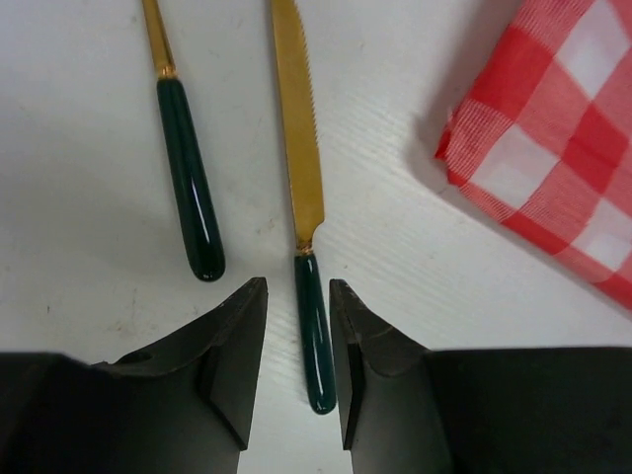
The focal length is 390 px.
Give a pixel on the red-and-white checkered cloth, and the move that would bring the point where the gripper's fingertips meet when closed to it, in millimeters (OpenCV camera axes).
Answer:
(553,148), offset (105, -56, 12)

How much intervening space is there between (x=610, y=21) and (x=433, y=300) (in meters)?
0.135

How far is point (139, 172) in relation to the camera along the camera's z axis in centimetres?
15.7

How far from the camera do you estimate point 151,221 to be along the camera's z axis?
162 mm

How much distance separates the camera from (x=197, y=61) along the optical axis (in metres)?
0.152

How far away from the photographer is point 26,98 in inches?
5.70

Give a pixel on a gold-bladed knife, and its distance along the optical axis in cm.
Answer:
(301, 198), 16.6 cm

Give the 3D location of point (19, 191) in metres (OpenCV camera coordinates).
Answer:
(-0.118, -0.020, 0.151)

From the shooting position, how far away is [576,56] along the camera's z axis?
150mm

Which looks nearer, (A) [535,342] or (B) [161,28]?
(B) [161,28]

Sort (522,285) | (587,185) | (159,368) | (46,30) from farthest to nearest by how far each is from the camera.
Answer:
(522,285)
(587,185)
(46,30)
(159,368)

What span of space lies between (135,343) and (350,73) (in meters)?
0.150

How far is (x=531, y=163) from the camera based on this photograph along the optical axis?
0.529 feet

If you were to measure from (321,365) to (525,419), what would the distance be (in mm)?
158

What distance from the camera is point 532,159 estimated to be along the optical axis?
16.1 centimetres

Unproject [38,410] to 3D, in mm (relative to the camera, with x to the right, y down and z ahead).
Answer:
(-24, 14, 33)

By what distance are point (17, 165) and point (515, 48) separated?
7.77 inches

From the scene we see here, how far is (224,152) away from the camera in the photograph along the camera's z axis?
16.1 cm

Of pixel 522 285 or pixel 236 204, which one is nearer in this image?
pixel 236 204
